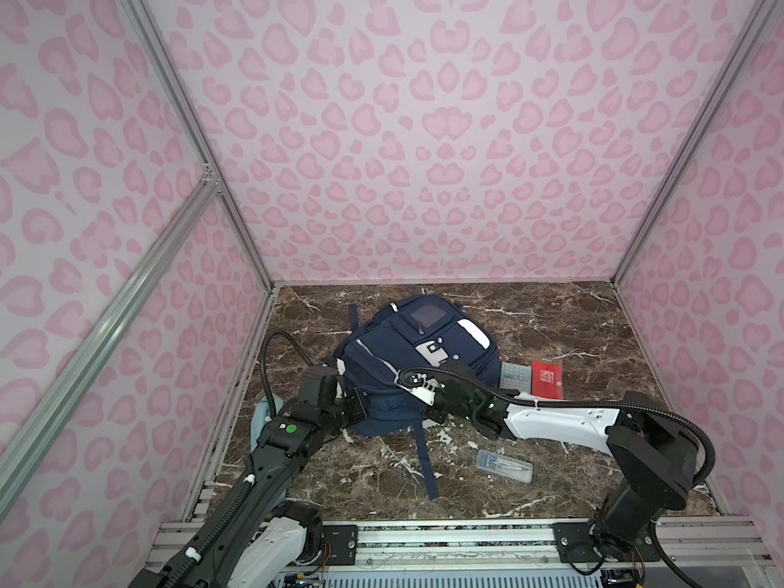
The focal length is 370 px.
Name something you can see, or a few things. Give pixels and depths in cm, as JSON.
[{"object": "diagonal aluminium frame bar", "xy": [207, 183], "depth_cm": 91.6}, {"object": "aluminium corner frame post", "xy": [188, 118], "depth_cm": 83.3}, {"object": "aluminium base rail", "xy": [379, 543], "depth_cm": 76.1}]
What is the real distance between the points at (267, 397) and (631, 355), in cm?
95.5
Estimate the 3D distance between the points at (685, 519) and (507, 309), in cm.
65.5
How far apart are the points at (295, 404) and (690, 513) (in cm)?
85.1
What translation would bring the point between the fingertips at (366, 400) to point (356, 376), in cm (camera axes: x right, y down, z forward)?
-3.4, -4.4, 5.8
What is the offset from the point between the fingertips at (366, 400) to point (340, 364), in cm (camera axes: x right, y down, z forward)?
-4.8, -8.6, -4.3
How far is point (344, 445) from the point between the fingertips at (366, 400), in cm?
15.6
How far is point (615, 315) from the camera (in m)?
1.141
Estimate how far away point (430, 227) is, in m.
1.106
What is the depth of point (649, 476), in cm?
44.8
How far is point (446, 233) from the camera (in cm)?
112.9
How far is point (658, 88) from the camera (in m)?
0.829
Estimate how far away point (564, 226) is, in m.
1.115
